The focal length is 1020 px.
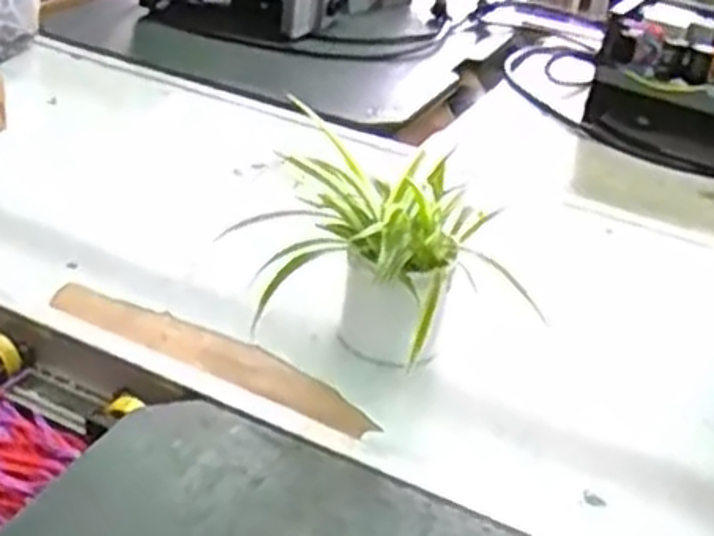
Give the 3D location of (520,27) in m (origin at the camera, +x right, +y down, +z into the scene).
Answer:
(0.271, -0.398, 1.694)

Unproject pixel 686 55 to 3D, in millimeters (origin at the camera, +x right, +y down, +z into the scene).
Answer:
(421, -272, 1325)

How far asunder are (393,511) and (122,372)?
27.9 centimetres

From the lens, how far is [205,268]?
3.029ft

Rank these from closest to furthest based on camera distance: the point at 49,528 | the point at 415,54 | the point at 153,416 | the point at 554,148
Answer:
the point at 49,528 → the point at 153,416 → the point at 554,148 → the point at 415,54

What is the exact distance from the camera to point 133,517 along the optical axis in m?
0.712

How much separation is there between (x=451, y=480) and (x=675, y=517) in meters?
0.163

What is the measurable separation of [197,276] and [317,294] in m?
0.111

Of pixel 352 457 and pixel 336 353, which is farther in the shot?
pixel 336 353

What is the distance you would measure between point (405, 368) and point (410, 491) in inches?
5.24

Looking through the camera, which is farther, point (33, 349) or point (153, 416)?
point (33, 349)

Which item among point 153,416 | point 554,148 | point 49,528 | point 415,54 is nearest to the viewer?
point 49,528

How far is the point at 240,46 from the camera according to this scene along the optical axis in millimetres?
1505

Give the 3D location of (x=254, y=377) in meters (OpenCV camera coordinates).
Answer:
(-0.086, 0.092, 0.863)

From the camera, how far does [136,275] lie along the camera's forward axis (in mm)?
1003

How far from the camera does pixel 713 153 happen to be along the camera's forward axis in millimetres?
1353

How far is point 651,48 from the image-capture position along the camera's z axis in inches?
52.98

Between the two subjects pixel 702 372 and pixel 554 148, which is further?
pixel 554 148

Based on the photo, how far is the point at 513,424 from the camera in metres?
0.814

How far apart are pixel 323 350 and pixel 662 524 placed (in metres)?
0.312

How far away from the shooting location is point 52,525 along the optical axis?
2.307 ft

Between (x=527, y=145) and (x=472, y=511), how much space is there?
72.0 cm

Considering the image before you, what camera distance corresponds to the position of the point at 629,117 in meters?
1.383
